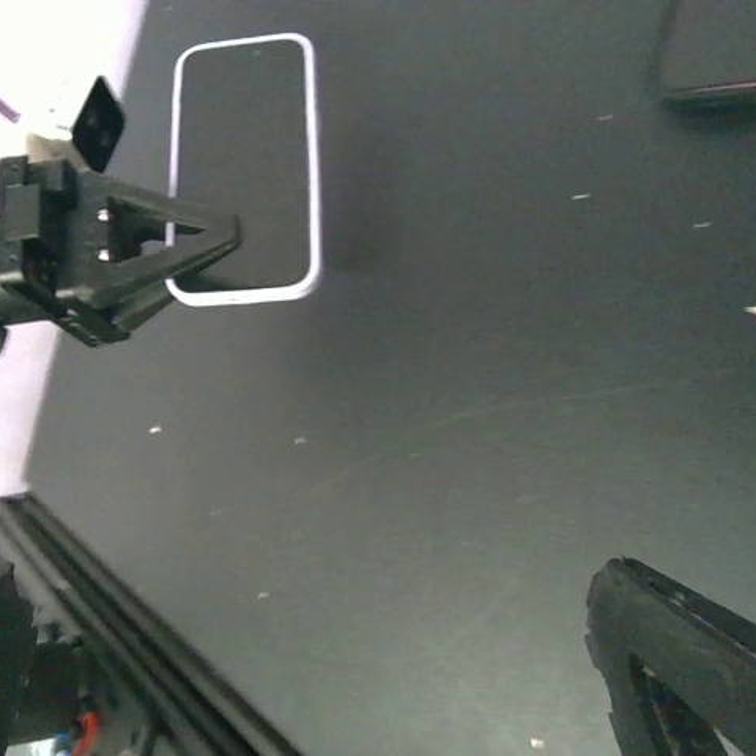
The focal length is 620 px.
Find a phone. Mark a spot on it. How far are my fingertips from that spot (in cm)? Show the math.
Where the fingertips would meet: at (315, 588), depth ~ 9.6 cm
Phone: at (243, 153), depth ~ 30.9 cm
Ahead = object depth - fingertip depth = 30.9 - 9.6 = 21.3 cm
Right of the fingertips ~ -3.0 cm
Down from the fingertips ~ -14.4 cm
Straight-line distance = sqrt(ahead**2 + right**2 + down**2) = sqrt(21.3**2 + (-3.0)**2 + (-14.4)**2) = 25.9 cm
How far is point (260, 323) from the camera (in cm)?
38.2
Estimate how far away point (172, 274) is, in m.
0.297
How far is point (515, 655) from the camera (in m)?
0.224
